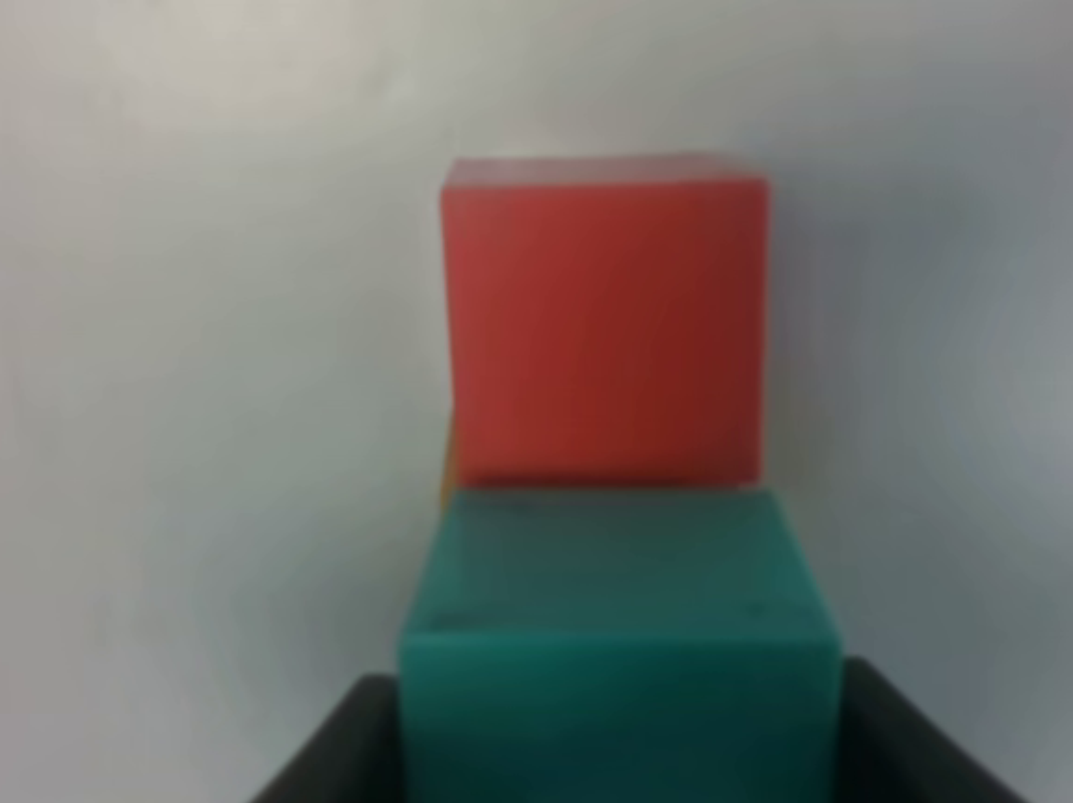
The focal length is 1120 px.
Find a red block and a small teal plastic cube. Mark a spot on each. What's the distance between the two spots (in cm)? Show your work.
Red block: pixel (607, 279), depth ≈ 13.4 cm
Small teal plastic cube: pixel (620, 658), depth ≈ 11.7 cm
Offset across the image ≈ 4.2 cm
Depth offset = 13.4 - 11.7 = 1.7 cm
Straight-line distance = √(offset across the image² + depth offset²) = √(4.2² + 1.7²) = 4.5 cm
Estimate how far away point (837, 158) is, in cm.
17.2
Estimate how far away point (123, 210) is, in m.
0.164
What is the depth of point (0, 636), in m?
0.181
